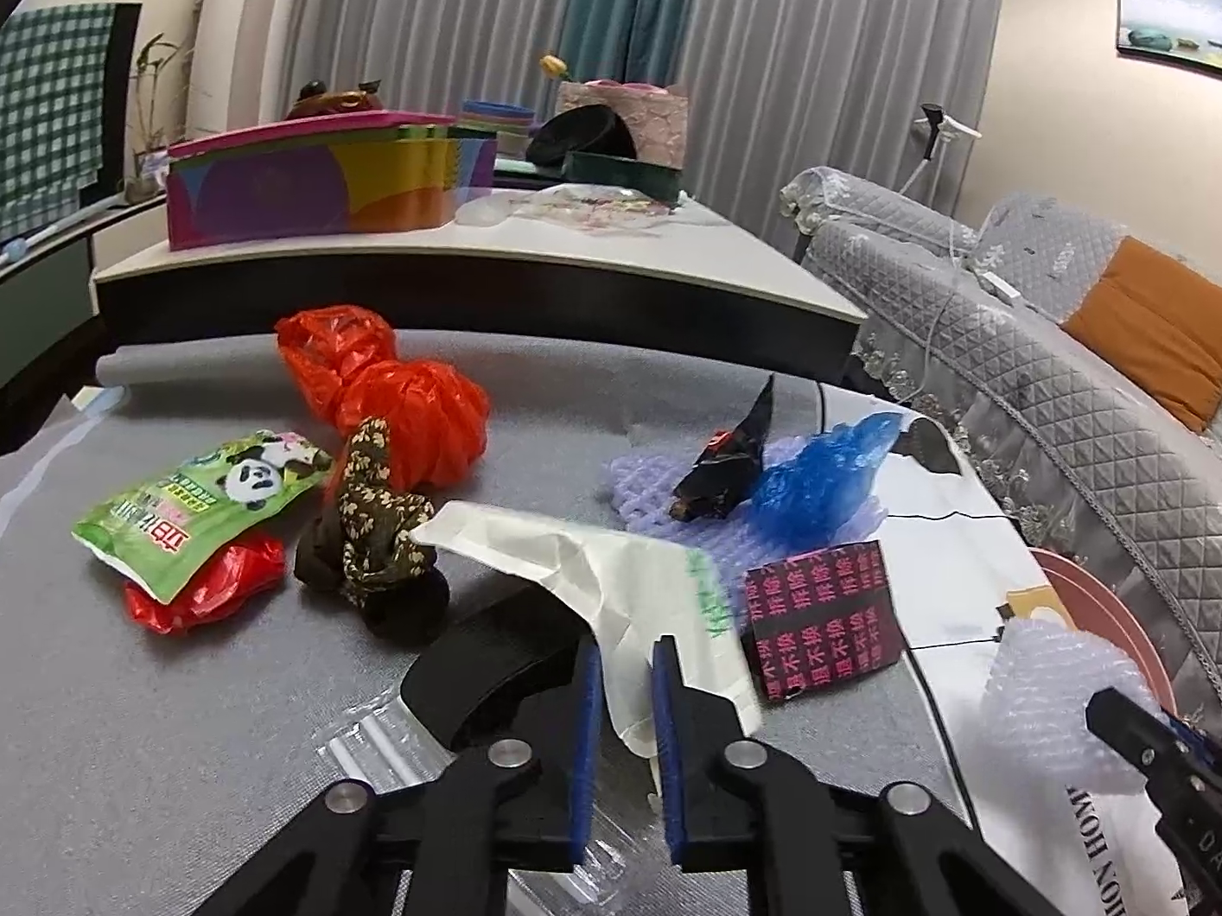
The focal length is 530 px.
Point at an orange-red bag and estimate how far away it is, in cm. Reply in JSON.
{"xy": [388, 388], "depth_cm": 20.2}
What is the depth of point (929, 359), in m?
0.911
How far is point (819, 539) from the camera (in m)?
0.226
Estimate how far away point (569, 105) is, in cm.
64.4
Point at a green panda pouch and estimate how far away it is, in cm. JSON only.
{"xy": [198, 509], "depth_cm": 17.2}
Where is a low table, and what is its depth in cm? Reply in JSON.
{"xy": [492, 258], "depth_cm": 27.6}
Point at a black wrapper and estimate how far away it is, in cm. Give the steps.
Position in the image: (729, 466)
Opposite edges: (713, 439), (760, 475)
Apparent size = √((760 − 713)² + (475 − 439)²) = 59 px
True size ≈ 2.7 cm
Depth = focal length × true size / apparent size = 530 × 2.7 / 59 = 24.3 cm
